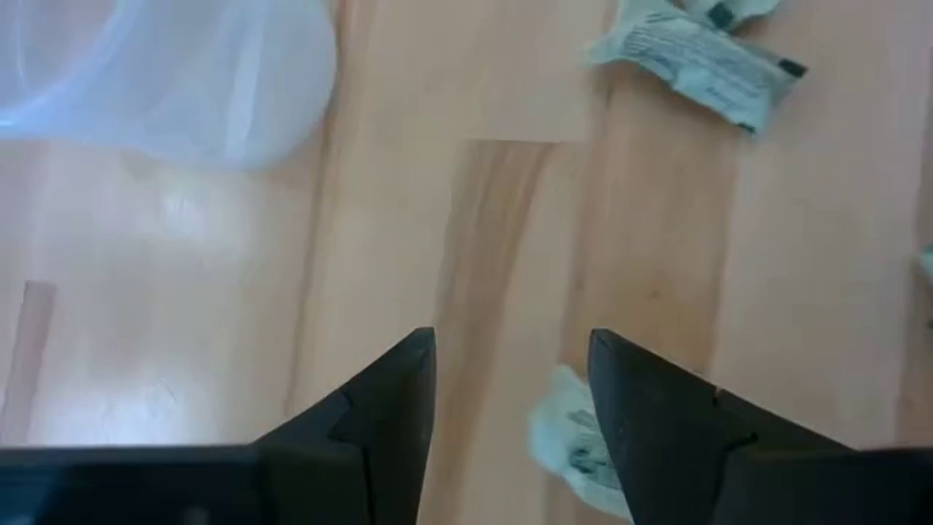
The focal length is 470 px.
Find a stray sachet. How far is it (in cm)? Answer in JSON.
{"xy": [731, 75], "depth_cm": 12.9}
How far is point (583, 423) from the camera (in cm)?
14.3
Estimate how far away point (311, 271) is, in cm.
17.8
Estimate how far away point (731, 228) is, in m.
0.14
